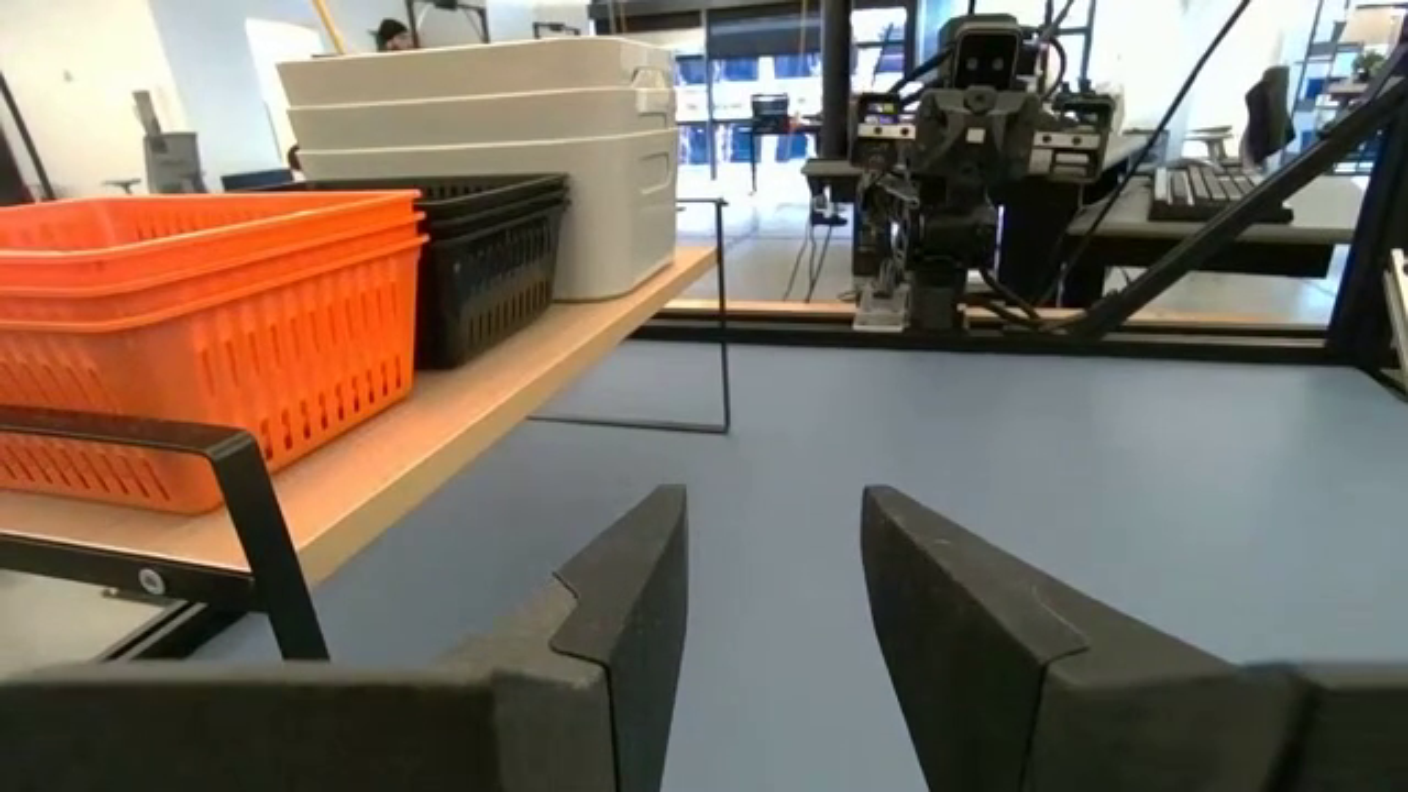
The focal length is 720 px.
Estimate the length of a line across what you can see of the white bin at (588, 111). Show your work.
Physical size ~ 20.6 cm
Edges: (294, 133), (672, 106)
Size in the image = sqrt((672 - 294)**2 + (133 - 106)**2) = 379 px
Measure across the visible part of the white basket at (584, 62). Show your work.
Physical size ~ 20.9 cm
Edges: (283, 80), (672, 59)
Size in the image = sqrt((672 - 283)**2 + (80 - 59)**2) = 390 px
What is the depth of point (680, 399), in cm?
66.4
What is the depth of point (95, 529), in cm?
18.7
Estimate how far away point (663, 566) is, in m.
0.08
